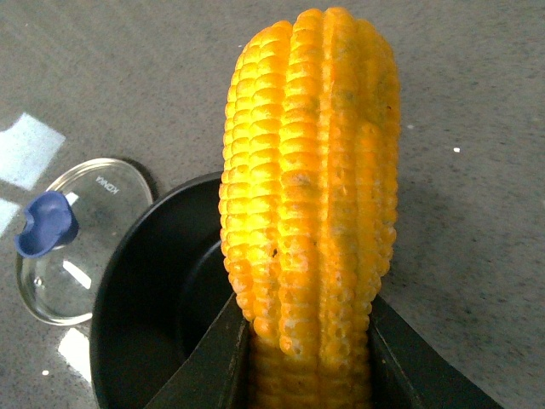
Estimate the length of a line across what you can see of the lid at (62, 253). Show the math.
Physical size ~ 17.0 cm
Endpoints: (31, 312), (113, 158)
Apparent size = sqrt((113 - 31)**2 + (312 - 158)**2) = 174 px
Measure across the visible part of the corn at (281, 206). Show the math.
Physical size ~ 4.4 cm
Endpoints: (220, 204), (395, 211)
Apparent size = sqrt((395 - 220)**2 + (211 - 204)**2) = 175 px
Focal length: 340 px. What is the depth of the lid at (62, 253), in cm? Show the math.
Depth = focal length * physical size / apparent size = 340 * 17.0 / 174 = 33.2 cm
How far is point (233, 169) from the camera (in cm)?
8.4
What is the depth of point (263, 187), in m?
0.078
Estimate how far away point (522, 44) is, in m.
0.268
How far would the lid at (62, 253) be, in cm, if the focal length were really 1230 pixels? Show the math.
Depth = focal length * physical size / apparent size = 1230 * 17.0 / 174 = 120.2 cm
